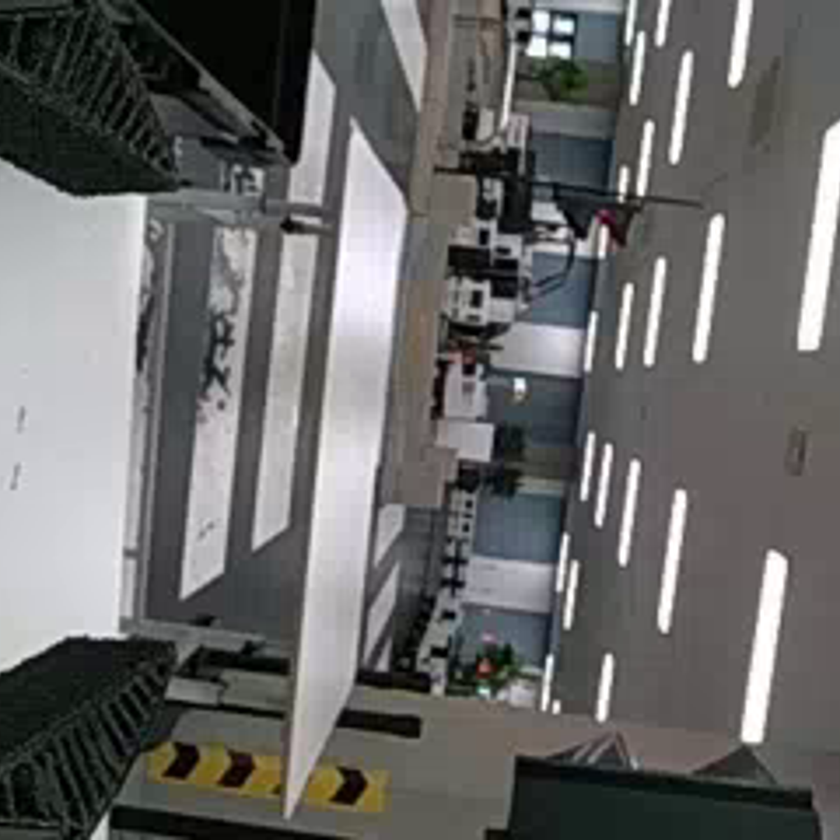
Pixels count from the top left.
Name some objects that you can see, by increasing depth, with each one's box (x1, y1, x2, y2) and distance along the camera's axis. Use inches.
1. black monitor: [136, 0, 315, 161]; 18.3 in
2. green potted plant: [528, 56, 588, 102]; 453.8 in
3. green potted plant: [483, 466, 525, 497]; 498.4 in

